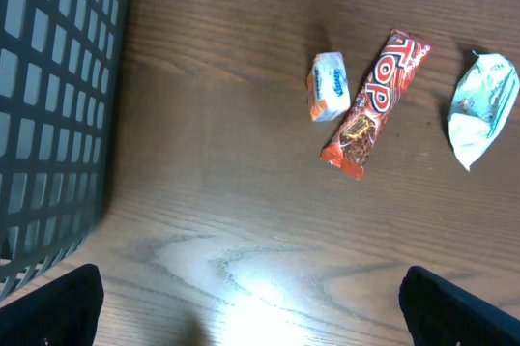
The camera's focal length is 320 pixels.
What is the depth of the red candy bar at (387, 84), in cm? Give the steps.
True size ≈ 16.5 cm
Opposite edges: (339, 168), (415, 37)
Size in the image = √((415 − 339)² + (168 − 37)²) = 151 px
Distance from the camera = focal length × true size / size in the image = 320 × 16.5 / 151 = 35.0 cm
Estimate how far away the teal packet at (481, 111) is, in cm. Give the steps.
True size ≈ 5.6 cm
Opposite edges: (453, 97), (504, 123)
Size in the image = √((504 − 453)² + (123 − 97)²) = 57 px
Distance from the camera = focal length × true size / size in the image = 320 × 5.6 / 57 = 31.4 cm
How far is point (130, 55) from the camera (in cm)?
37.1
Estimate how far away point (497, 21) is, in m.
0.357
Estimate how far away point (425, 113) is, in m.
0.358
